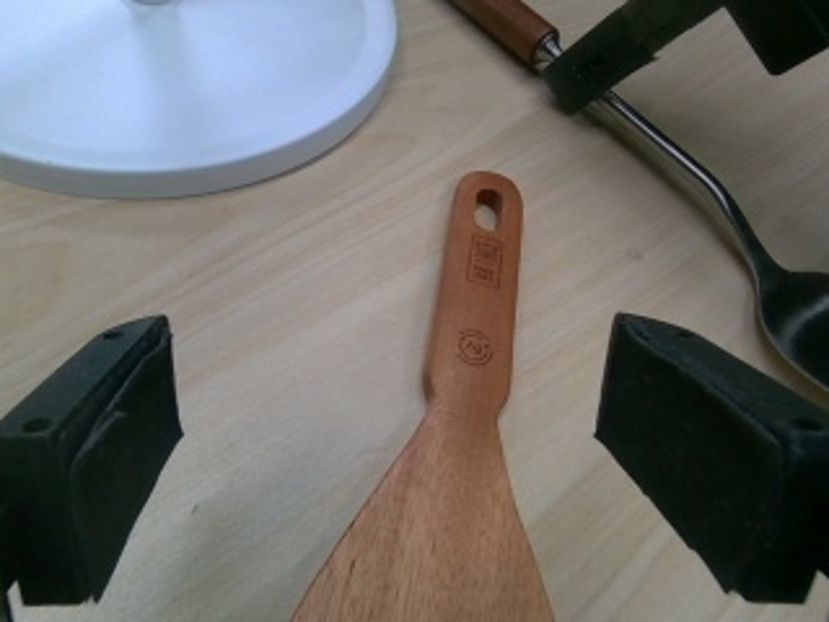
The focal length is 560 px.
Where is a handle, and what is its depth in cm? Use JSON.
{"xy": [470, 356], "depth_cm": 16.5}
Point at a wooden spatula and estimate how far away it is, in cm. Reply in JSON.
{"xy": [431, 561], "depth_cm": 13.6}
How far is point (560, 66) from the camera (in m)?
0.227
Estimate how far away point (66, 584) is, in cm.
6.7
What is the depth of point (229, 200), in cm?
19.5
